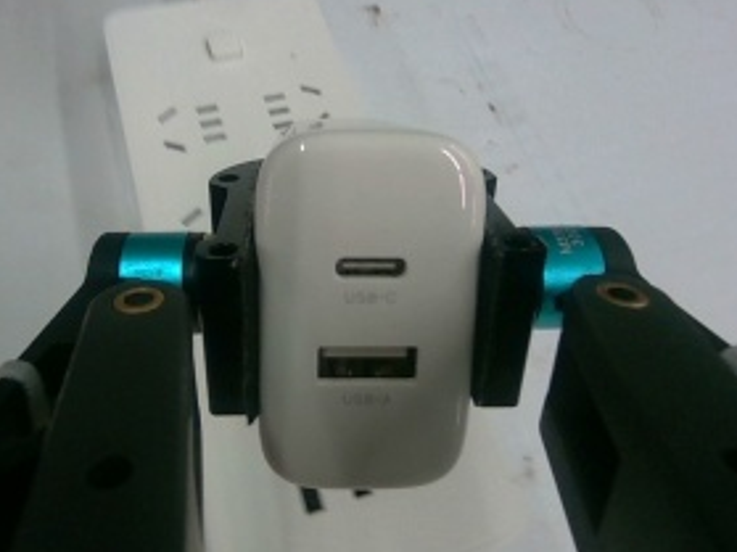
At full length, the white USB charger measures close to 2 inches.
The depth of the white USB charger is 3 inches.
